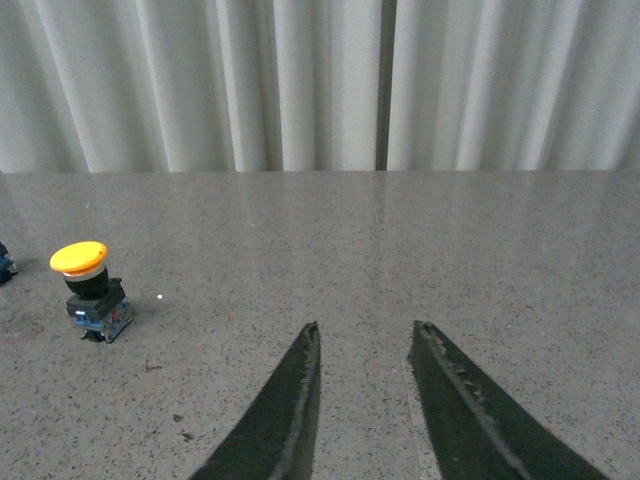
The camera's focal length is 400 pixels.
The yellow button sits 26.7 cm from the gripper's fingertips.
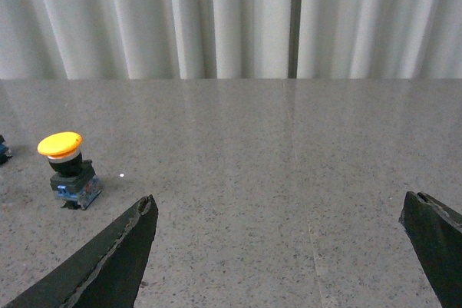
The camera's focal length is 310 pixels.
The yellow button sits 26.9 cm from the gripper's fingertips.
